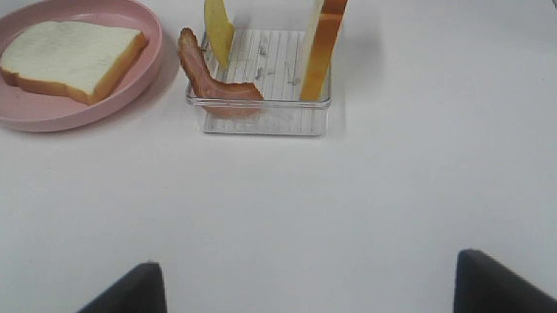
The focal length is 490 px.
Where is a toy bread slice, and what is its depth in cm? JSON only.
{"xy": [77, 60], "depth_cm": 50.4}
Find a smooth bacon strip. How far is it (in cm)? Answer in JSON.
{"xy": [206, 86], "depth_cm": 44.9}
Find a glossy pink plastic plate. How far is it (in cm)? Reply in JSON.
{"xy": [23, 111], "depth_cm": 48.8}
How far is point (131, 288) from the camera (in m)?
0.100
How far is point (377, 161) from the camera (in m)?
0.449
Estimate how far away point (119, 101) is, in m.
0.475
